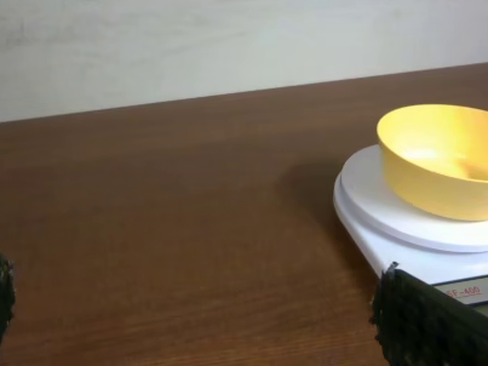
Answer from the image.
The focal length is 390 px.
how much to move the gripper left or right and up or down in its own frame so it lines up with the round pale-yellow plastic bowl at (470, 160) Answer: Right 238 millimetres, down 89 millimetres.
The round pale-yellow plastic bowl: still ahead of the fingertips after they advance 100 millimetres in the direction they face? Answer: Yes.
